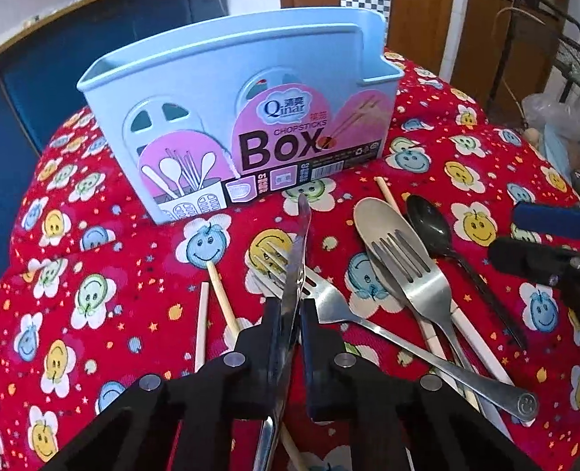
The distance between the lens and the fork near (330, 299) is 13.7 centimeters.
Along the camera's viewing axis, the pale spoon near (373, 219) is 15.0 centimeters out.
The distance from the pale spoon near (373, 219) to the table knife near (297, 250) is 4.6 centimeters.
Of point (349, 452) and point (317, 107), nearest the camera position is point (349, 452).
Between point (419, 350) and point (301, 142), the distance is 13.2 centimeters.
